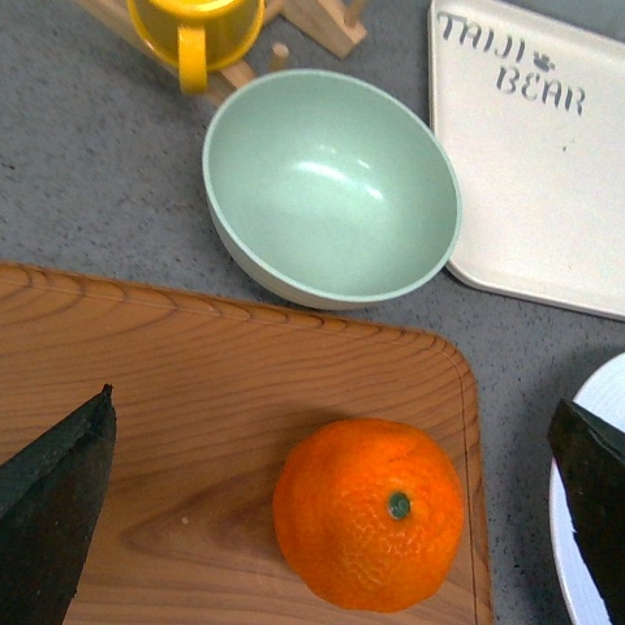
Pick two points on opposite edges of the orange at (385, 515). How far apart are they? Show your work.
Actual span ≈ 7.3 cm
Endpoints: (274, 515), (464, 515)
Span in the image = 464 - 274 = 190 px
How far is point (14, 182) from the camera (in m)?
0.28
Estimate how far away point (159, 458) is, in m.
0.23
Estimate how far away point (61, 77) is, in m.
0.31
